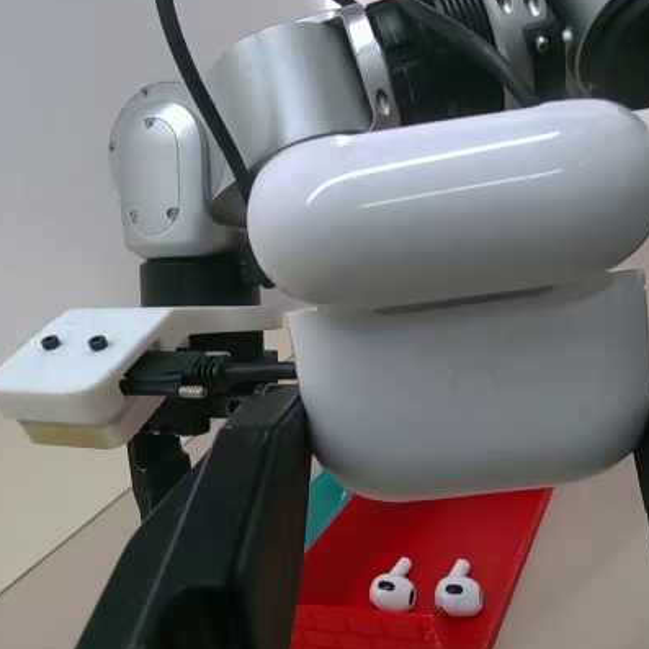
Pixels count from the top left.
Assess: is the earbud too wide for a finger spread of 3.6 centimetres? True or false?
False.
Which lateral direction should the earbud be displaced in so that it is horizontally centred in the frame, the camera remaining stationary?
left
